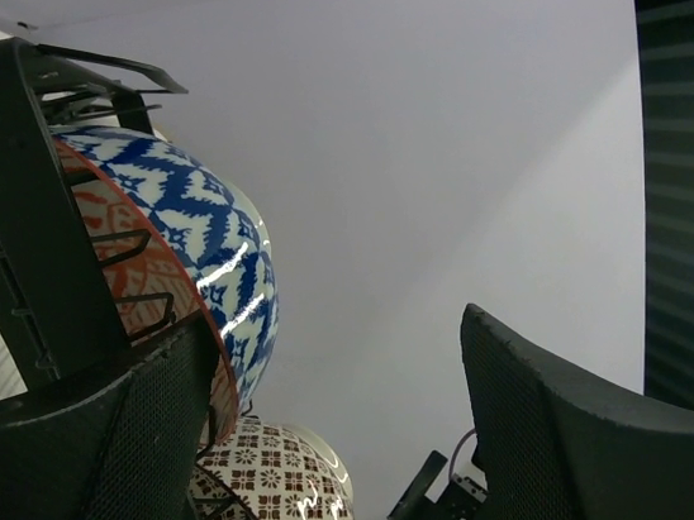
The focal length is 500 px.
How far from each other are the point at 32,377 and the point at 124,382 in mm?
245

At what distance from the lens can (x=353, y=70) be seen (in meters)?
0.76

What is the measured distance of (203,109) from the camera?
717 millimetres

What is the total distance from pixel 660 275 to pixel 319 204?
6.225 feet

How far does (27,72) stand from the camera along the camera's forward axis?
125 millimetres

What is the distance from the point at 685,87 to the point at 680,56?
11.8 centimetres

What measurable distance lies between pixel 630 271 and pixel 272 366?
788 millimetres

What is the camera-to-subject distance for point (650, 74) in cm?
189.5

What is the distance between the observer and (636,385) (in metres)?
1.16

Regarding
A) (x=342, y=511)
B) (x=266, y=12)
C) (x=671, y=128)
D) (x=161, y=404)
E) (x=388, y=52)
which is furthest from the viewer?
(x=671, y=128)

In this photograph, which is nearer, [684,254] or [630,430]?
[630,430]

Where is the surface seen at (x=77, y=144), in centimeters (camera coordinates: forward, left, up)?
(12.5, 6.8, 2.9)

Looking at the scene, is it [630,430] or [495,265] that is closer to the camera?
[630,430]

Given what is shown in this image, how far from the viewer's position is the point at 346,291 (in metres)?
0.86

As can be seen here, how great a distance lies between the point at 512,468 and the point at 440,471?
0.55 meters

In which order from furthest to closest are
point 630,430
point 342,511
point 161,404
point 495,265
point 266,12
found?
1. point 495,265
2. point 266,12
3. point 342,511
4. point 161,404
5. point 630,430

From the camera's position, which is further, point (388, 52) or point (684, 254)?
point (684, 254)

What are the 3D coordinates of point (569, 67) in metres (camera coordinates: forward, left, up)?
(0.878, -0.405, 0.351)

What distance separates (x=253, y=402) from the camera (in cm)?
86.7

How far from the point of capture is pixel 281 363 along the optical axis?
0.86 m

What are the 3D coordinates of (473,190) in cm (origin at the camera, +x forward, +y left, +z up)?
(88.2, -22.7, 12.5)

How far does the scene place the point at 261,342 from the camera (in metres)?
0.15

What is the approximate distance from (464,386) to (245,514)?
89.0 cm
